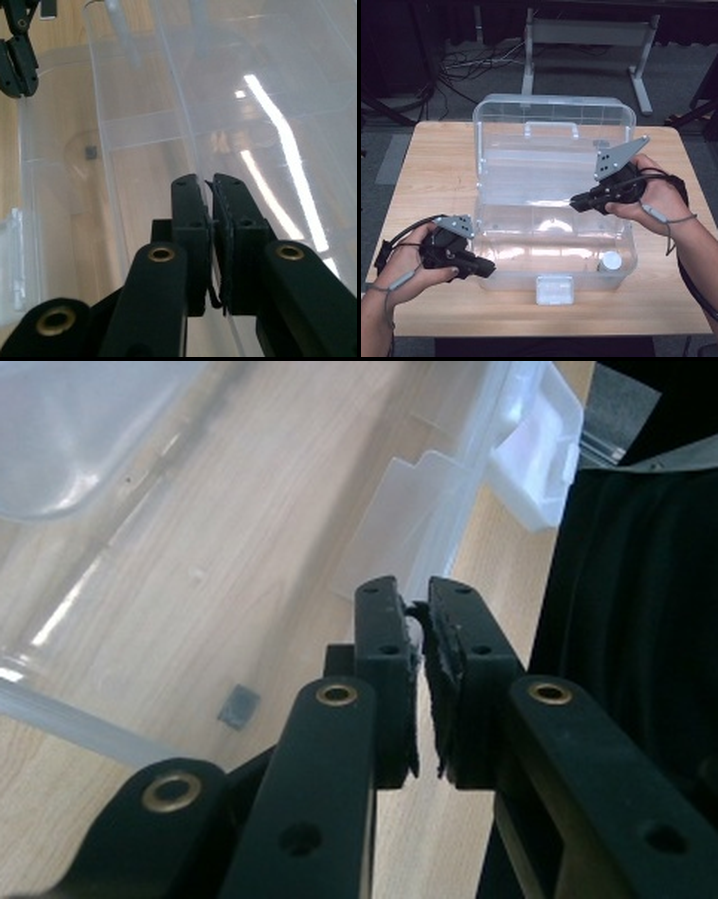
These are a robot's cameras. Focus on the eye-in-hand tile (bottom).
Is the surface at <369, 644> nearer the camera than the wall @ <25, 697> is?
yes
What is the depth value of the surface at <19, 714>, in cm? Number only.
17.5
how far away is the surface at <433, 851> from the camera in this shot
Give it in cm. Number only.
19.4
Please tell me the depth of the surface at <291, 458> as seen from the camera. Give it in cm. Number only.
24.1
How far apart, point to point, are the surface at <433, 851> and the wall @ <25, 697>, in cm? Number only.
16.3
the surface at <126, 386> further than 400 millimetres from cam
no
